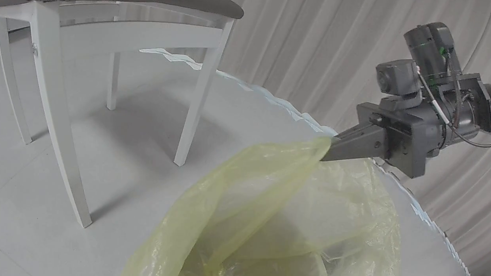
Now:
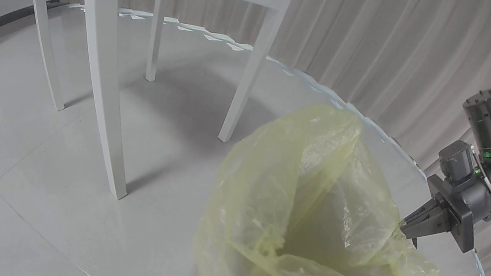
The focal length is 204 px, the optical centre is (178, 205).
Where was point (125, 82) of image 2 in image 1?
[88, 112]
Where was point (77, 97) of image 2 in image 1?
[43, 130]
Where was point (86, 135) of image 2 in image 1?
[53, 168]
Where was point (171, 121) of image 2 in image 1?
[131, 149]
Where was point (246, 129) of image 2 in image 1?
[202, 150]
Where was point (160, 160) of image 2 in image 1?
[121, 188]
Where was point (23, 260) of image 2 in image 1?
out of view
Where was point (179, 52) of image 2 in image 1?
[140, 76]
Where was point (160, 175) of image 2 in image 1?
[121, 202]
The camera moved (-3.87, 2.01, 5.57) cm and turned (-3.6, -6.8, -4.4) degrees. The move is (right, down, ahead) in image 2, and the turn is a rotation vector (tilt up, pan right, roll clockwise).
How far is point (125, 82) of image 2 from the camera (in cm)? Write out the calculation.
Match in image 1: (88, 112)
Lens distortion: too large to triangulate
Depth by eye ~ 63.5 cm
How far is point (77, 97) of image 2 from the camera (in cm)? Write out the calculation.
Match in image 1: (43, 130)
Lens distortion: too large to triangulate
Depth by eye ~ 56.1 cm
